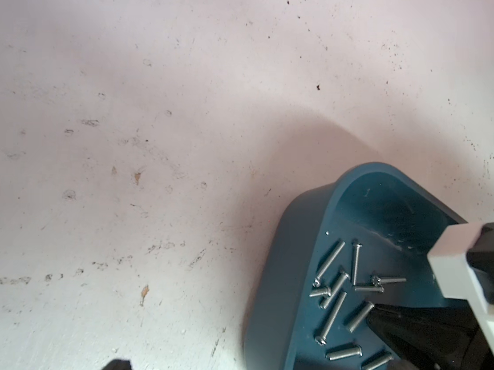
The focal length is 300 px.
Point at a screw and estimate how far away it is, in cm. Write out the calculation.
Location: (340, 301)
Edge pixels: (318, 343), (339, 295)
Span in the image = sqrt((339 - 318)^2 + (343 - 295)^2) = 52 px
Physical span ≈ 3.9 cm
Depth = focal length * physical span / span in the image = 300 * 3.9 / 52 = 22.5 cm
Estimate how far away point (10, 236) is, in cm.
14.2
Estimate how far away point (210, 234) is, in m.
0.193
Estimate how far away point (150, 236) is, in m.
0.174
